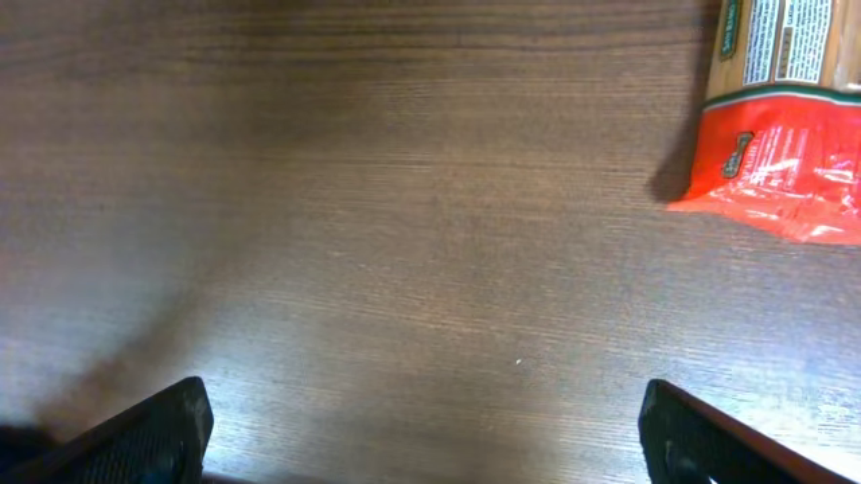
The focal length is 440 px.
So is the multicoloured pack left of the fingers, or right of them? right
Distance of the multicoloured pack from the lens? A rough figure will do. roughly 0.21 meters
